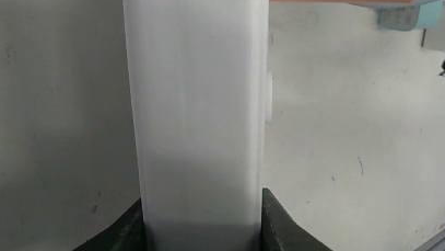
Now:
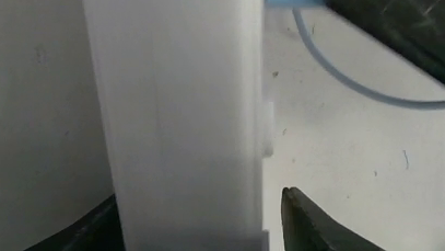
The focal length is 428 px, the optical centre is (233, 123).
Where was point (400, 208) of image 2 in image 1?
[357, 213]
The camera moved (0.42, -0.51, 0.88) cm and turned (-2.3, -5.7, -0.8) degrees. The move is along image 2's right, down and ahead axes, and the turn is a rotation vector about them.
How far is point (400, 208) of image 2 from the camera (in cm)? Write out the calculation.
In image 1: (357, 213)
Lens distortion: small
Without the rotation = (357, 213) rotated by (2.3, 5.7, 0.8) degrees = (402, 200)
Disparity in y = 200 − 208 = -8 px, too small to triangulate
Depth ≈ 34.6 cm
